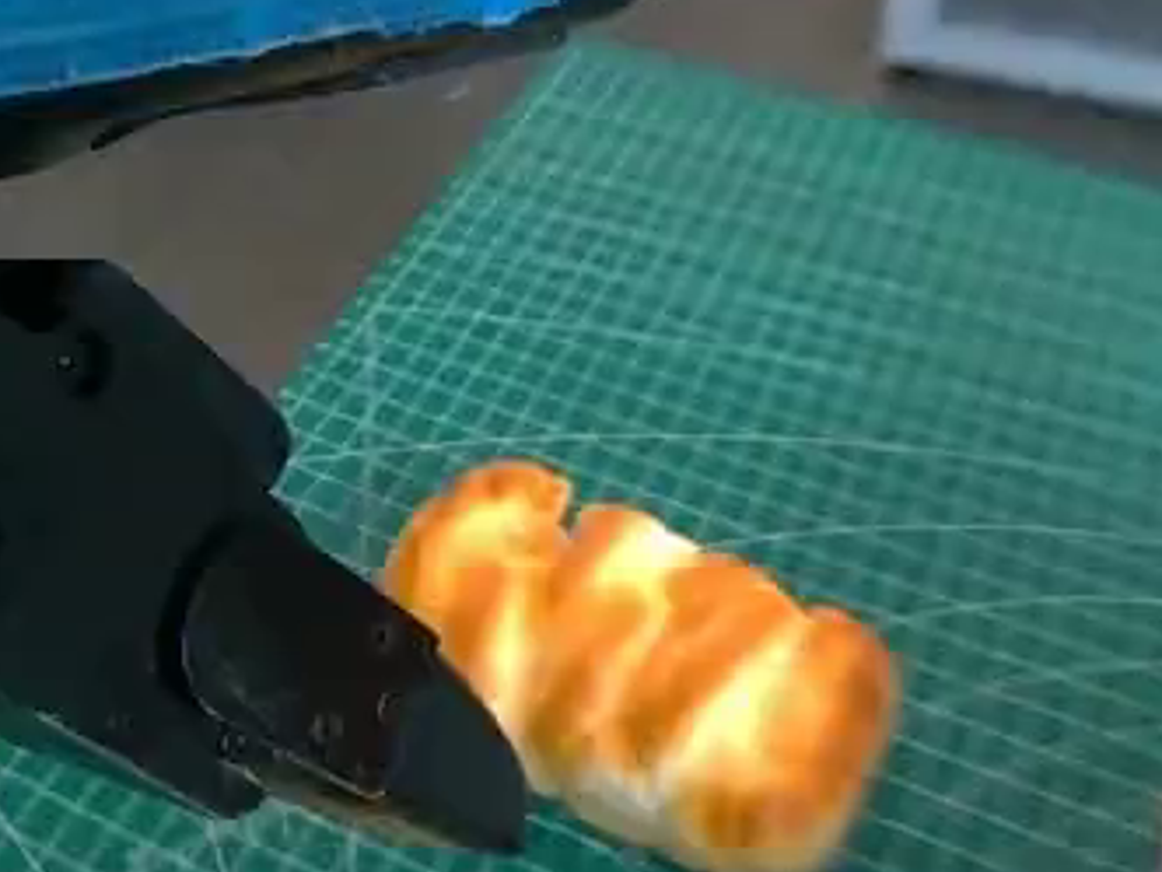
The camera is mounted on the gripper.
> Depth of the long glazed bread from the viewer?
0.273 metres
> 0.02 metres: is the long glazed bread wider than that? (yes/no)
Yes
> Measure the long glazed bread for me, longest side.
0.110 metres
